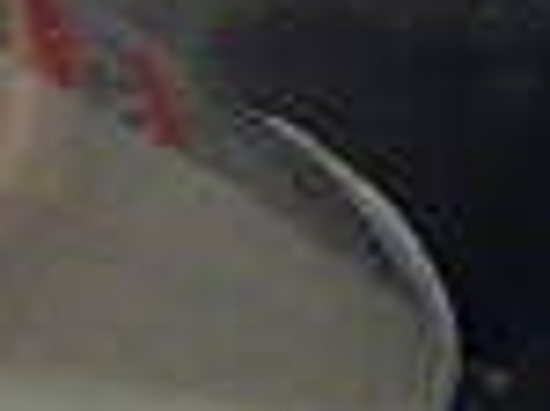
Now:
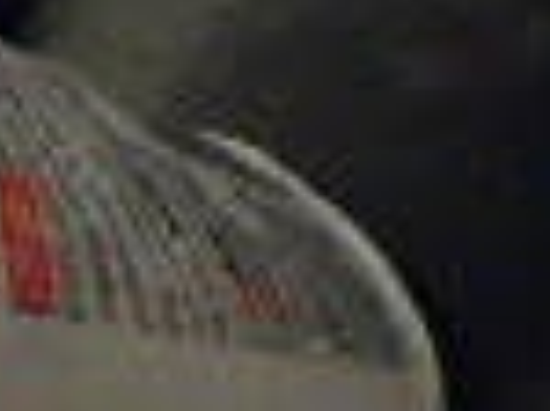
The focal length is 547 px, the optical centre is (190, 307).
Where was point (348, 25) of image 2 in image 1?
out of view
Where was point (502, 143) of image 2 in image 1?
[381, 52]
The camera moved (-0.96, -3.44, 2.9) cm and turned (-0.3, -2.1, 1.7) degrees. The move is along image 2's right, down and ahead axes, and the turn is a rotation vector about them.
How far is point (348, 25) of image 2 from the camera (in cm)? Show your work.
In image 1: out of view, so can't triangulate
Depth ~ 12.7 cm
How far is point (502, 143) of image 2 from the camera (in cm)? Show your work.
In image 1: (381, 52)
Lens distortion: too large to triangulate
Depth ~ 9.4 cm
